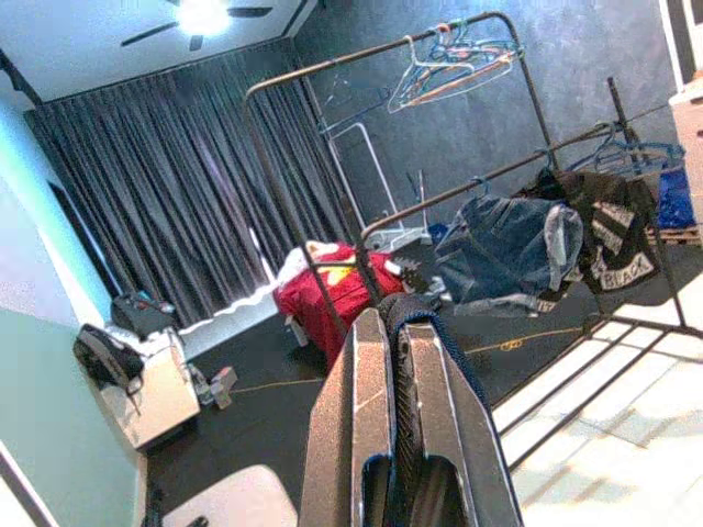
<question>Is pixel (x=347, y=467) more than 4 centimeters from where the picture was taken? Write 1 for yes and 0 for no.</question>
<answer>1</answer>
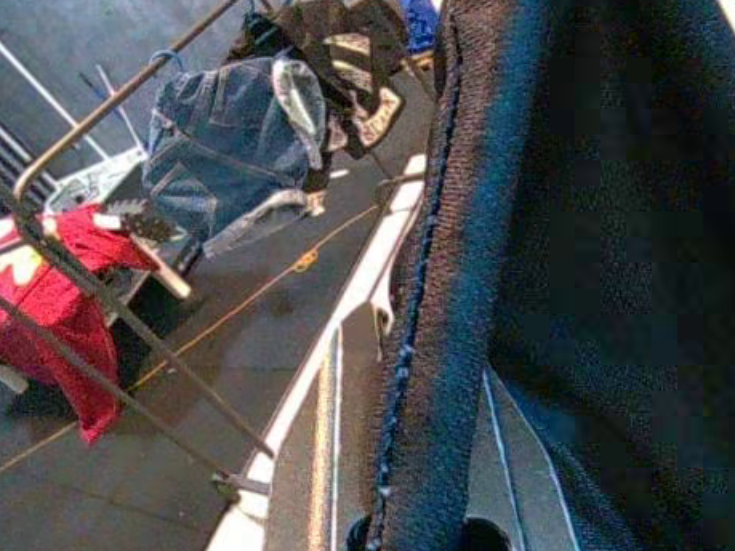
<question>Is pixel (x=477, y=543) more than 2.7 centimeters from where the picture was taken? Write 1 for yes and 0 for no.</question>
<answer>1</answer>
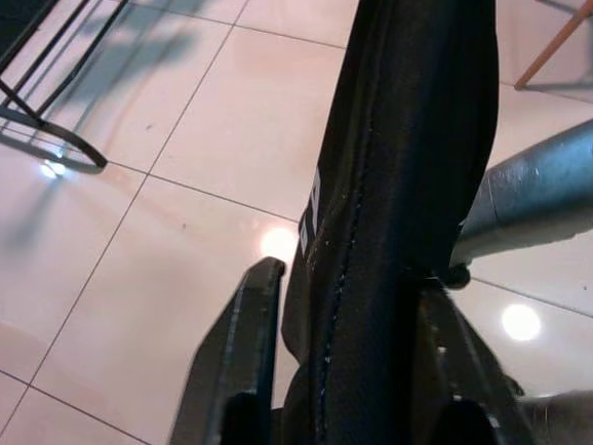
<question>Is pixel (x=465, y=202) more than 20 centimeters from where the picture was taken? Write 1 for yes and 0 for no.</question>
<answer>0</answer>
